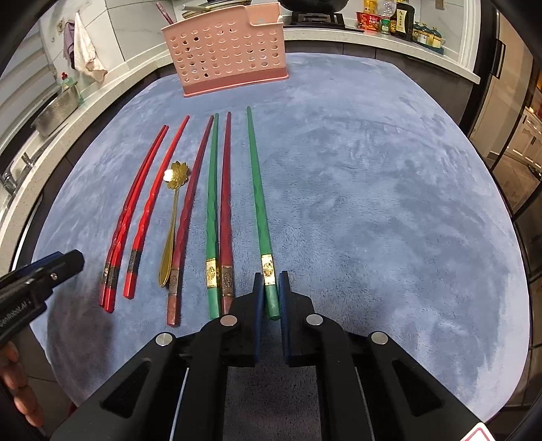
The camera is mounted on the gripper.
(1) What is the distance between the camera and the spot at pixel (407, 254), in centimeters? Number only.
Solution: 12.1
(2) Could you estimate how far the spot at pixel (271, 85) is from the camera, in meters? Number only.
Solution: 0.270
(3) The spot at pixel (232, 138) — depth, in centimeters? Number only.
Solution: 20.4
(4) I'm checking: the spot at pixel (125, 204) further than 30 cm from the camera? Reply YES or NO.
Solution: NO
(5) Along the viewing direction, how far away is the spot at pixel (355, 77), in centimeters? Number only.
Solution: 27.6
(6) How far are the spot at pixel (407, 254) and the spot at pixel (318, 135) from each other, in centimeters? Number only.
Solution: 13.8
